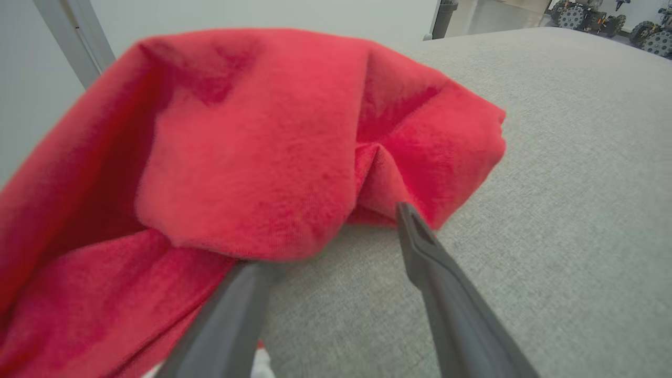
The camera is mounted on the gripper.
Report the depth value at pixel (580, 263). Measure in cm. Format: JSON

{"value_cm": 13.6}

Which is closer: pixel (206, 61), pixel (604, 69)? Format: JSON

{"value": "pixel (206, 61)"}

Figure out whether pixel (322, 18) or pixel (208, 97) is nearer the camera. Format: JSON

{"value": "pixel (208, 97)"}

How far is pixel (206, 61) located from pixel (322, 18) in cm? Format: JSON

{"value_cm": 71.9}

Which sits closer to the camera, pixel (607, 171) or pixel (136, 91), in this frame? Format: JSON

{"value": "pixel (136, 91)"}

